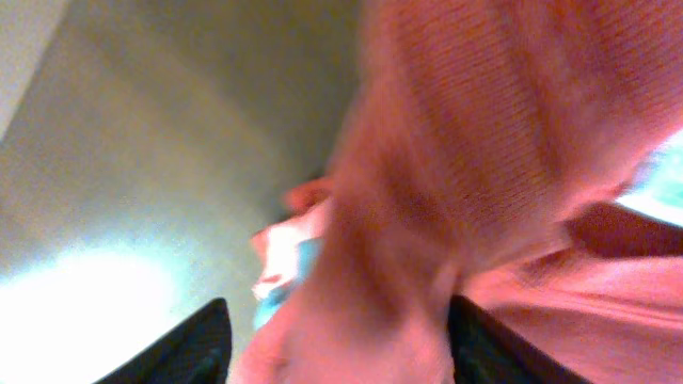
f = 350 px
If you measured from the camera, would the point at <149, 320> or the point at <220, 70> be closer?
the point at <220, 70>
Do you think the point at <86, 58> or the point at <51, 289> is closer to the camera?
the point at <86, 58>
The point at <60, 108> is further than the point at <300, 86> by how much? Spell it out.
forty millimetres
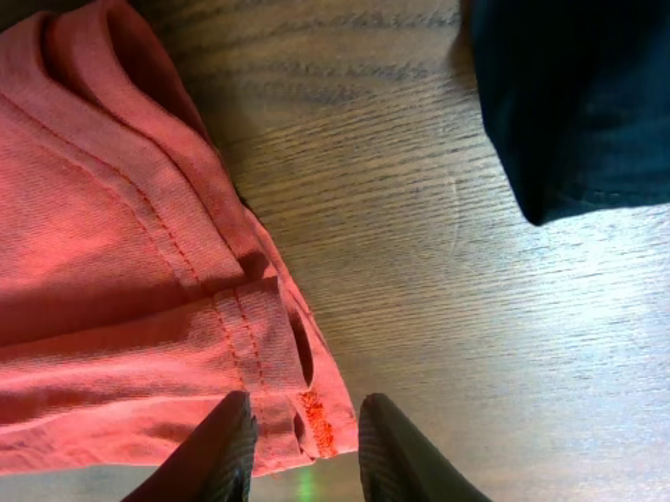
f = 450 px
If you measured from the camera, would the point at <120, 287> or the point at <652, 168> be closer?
the point at <652, 168>
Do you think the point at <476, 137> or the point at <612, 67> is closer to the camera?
the point at <612, 67>
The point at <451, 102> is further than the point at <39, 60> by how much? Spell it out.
twenty-three millimetres
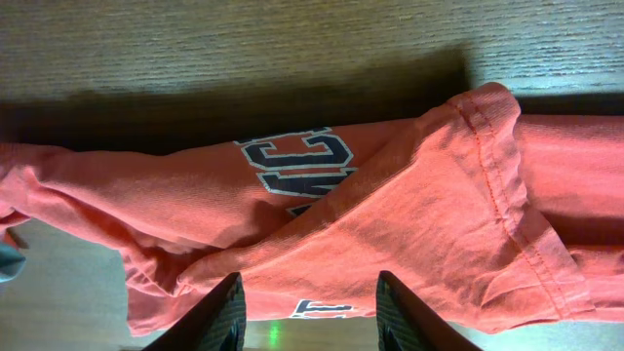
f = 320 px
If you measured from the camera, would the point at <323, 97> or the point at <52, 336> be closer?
the point at <323, 97>
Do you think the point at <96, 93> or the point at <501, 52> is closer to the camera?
the point at <501, 52>
